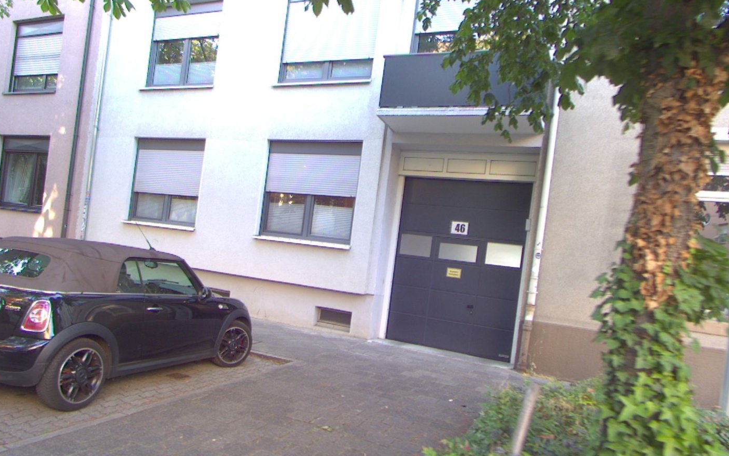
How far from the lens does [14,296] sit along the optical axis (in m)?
4.17

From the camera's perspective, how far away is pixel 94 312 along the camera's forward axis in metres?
4.49

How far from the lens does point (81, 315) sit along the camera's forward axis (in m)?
4.38

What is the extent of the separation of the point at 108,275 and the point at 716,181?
4.73 metres

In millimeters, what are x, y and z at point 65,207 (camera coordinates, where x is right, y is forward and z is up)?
(-7296, 12417, 477)

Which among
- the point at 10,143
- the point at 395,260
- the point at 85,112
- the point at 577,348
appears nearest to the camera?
the point at 577,348

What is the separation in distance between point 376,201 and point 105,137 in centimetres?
728

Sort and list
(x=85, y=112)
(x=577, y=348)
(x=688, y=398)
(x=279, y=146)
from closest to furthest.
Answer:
(x=688, y=398)
(x=577, y=348)
(x=279, y=146)
(x=85, y=112)

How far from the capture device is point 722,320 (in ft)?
8.30

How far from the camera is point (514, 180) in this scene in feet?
29.8

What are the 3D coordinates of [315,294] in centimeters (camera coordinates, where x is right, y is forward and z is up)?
(-95, 987, -124)

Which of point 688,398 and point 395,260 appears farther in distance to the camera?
point 395,260

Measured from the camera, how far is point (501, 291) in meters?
9.05

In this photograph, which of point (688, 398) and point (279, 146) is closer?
point (688, 398)

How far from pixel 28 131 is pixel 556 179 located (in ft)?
42.9

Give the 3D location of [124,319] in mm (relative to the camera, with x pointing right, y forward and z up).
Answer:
(-2274, 4764, -835)

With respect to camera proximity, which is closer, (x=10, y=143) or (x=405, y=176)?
(x=405, y=176)

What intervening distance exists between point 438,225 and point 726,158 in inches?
281

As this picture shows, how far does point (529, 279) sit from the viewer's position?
27.2 ft

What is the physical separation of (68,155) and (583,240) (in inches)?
470

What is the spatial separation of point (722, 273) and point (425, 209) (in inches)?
285

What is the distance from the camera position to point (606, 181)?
8075 mm

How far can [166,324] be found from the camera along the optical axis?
5.33 m
